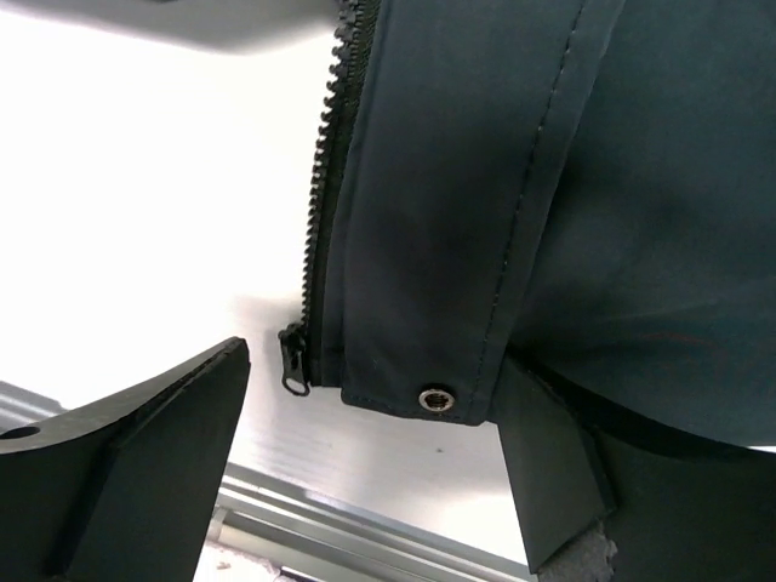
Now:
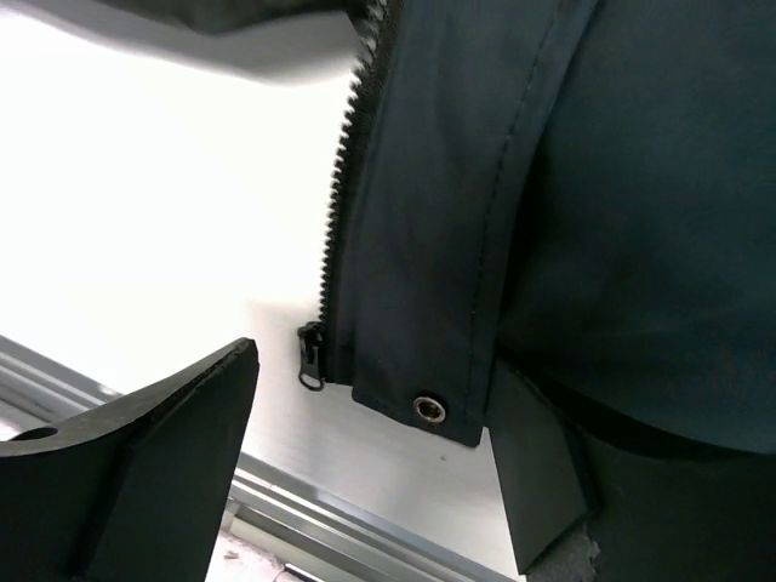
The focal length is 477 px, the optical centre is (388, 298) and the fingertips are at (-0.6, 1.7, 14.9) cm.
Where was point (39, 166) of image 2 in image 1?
out of view
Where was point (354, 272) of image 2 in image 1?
[341, 270]
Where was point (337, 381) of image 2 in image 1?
[324, 384]
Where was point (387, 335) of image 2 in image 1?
[383, 336]
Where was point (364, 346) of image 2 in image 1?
[355, 346]
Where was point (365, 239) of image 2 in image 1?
[353, 235]
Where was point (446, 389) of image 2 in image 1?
[455, 379]
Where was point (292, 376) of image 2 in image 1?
[275, 381]
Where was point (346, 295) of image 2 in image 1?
[332, 295]
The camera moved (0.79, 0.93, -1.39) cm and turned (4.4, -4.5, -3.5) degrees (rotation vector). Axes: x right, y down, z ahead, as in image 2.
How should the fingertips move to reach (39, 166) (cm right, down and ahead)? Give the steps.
Same point in image 1: out of view, so can't triangulate
Depth ≈ 17.4 cm
Right of the camera ≈ -12.9 cm
Down from the camera ≈ -4.9 cm
Offset = (right, down, depth) − fingertips = (-12.9, -4.9, 17.4) − (-0.6, 1.7, 14.9) = (-12.3, -6.6, 2.5) cm
Between the fingers? no
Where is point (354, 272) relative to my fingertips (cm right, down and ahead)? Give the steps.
Same point in image 1: (341, 270)
Lens distortion: small
With the camera's turn undone = (341, 270) rotated by (-4.4, 4.5, 3.5) degrees = (379, 305)
Disparity in y = 305 − 272 = 33 px
Pixels from centre = 305 − 298 = 7 px
Depth = (focal length × move down − pixels from centre × move ahead) / disparity = (477 × 0.93 − 7 × (-1.39)) / 33 = (443.61 − (-9.73)) / 33 = 453.34 / 33 = 13.7 cm
Right of the camera = (x − centre x) × depth / focal length = (354 − 388) × 13.7 / 477 = -1.0 cm
Down from the camera = (y − centre y) × depth / focal length = (272 − 298) × 13.7 / 477 = -0.7 cm
Offset = (right, down, depth) − fingertips = (-1.0, -0.7, 13.7) − (-0.6, 1.7, 14.9) = (-0.4, -2.4, -1.2) cm
Between the fingers? no
